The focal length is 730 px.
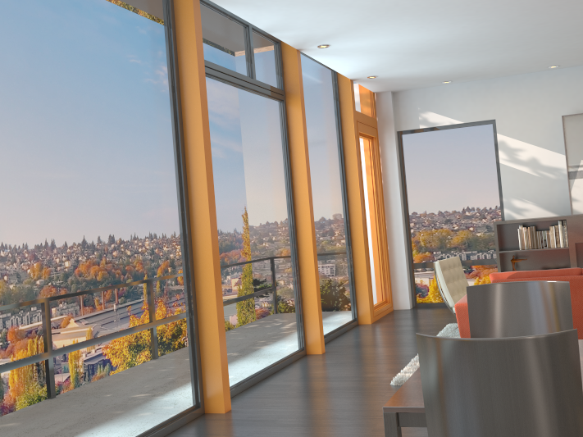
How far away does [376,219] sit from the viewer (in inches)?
407

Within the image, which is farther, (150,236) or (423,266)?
(423,266)

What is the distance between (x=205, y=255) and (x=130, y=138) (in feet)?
3.53

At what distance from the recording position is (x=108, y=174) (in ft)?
15.1

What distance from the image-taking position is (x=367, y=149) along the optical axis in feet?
33.6

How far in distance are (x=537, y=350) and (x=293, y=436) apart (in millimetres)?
2869

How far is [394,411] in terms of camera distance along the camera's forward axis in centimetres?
240

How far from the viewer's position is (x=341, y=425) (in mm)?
4810

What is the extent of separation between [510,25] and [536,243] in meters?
3.31

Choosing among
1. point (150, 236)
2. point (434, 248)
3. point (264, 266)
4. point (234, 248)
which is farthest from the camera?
point (434, 248)

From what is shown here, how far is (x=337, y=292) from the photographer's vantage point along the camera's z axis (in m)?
8.72

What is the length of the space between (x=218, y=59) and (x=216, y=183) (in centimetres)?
109

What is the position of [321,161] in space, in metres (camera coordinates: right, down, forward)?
(0.36, -0.67, 8.57)

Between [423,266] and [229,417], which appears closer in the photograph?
[229,417]

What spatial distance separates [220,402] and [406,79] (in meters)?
5.67

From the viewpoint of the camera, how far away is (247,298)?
6.35 meters

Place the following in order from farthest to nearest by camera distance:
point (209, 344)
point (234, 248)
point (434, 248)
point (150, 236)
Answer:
point (434, 248) → point (234, 248) → point (209, 344) → point (150, 236)

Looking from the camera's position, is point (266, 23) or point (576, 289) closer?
point (576, 289)

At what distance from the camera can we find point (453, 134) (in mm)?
10341

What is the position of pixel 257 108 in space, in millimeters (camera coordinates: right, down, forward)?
(-327, -1044, 6887)

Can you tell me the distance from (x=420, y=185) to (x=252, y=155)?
4440mm

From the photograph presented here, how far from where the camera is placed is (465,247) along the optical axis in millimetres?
10317

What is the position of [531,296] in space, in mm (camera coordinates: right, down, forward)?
(1166, 377, 3520)
